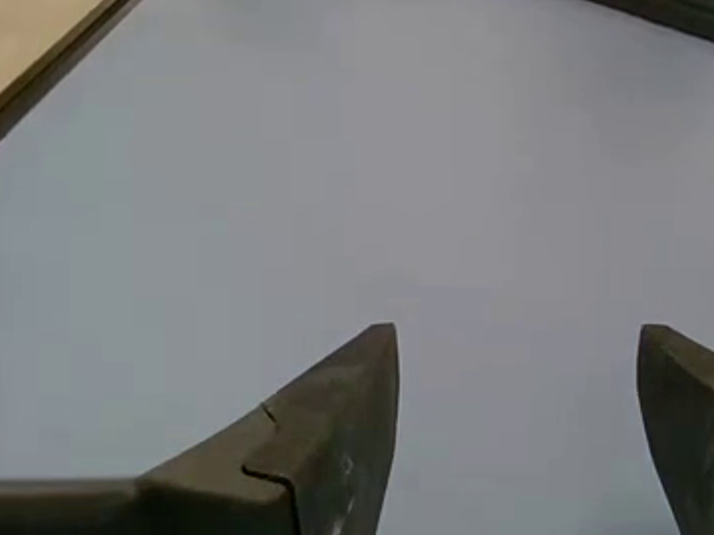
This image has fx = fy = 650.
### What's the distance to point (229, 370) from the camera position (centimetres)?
Around 28 cm

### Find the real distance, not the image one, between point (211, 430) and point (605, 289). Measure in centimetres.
Around 20 cm

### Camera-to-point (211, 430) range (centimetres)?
Around 26 cm

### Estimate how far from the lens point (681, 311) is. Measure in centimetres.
Around 32 cm

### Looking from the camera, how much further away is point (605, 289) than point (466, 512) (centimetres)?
Around 7 cm

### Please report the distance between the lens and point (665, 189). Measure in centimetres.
Around 36 cm

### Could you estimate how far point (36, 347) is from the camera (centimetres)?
Around 28 cm

